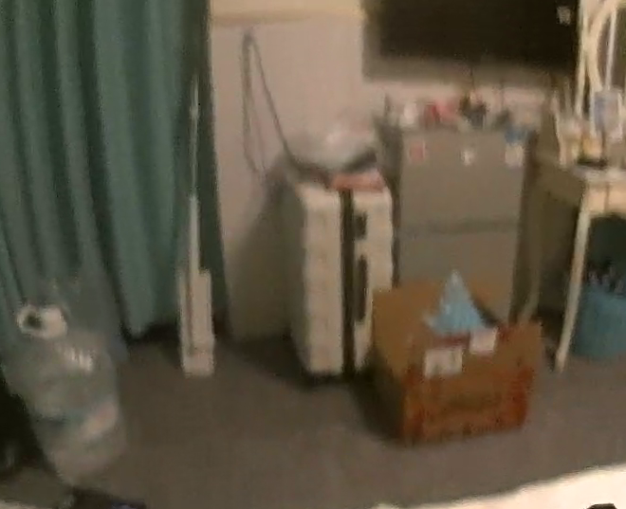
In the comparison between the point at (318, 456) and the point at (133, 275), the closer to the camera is the point at (318, 456).
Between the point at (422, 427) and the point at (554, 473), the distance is 0.39 m.
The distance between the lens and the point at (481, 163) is 1.69 m.
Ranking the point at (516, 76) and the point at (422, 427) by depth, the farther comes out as the point at (516, 76).
